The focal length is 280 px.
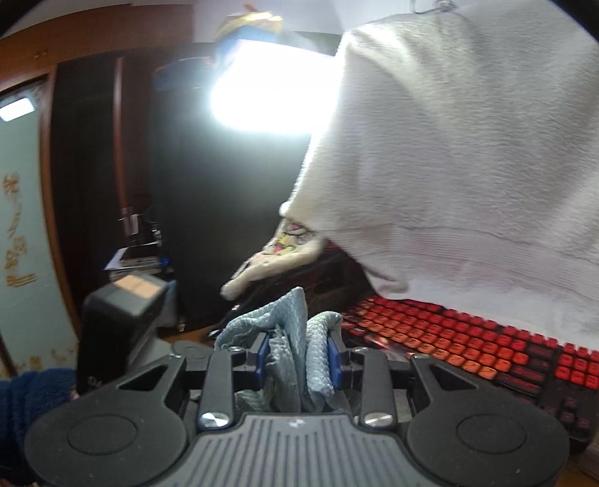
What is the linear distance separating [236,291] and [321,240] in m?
0.13

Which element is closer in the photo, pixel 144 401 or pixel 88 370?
pixel 144 401

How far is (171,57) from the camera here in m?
0.36

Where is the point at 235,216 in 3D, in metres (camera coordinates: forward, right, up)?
(0.445, -0.100, 0.094)

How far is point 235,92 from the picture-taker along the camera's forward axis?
0.39m

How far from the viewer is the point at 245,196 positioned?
44.6 cm

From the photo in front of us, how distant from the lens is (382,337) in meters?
0.28

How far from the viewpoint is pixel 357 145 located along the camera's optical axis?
0.30 metres

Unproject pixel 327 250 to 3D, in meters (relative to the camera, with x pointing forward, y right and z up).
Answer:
(0.358, 0.040, 0.030)

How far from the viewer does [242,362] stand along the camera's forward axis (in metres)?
0.09

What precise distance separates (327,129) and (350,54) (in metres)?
0.13

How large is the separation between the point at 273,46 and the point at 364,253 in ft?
1.35

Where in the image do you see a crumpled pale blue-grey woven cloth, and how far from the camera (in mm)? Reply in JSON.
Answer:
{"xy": [296, 337], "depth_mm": 116}

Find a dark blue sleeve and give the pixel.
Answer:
(23, 405)

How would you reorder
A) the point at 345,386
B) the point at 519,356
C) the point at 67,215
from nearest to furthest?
1. the point at 345,386
2. the point at 519,356
3. the point at 67,215

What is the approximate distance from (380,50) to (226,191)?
0.32m

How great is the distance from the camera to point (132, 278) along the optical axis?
15.0 centimetres

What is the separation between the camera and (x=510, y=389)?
158 mm

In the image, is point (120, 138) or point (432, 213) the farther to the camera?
point (120, 138)
